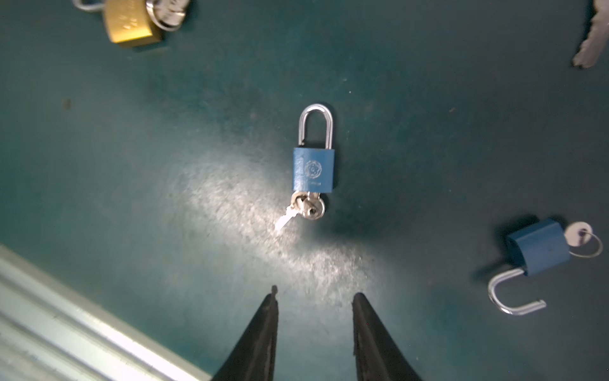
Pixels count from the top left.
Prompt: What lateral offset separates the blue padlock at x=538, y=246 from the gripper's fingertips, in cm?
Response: 13.0 cm to the right

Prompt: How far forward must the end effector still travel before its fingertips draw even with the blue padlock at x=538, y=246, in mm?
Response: 32 mm

